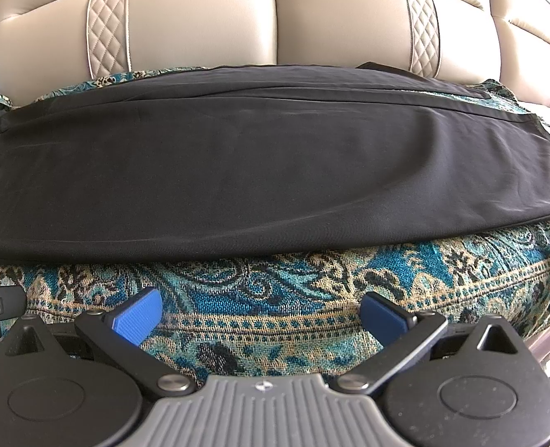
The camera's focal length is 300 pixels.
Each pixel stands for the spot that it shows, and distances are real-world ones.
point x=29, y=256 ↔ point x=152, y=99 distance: 199mm.
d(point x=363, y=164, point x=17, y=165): 299mm.
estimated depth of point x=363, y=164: 198mm.
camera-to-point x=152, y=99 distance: 269mm.
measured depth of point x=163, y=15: 433mm.
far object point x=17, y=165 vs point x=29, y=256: Point x=17, y=165.
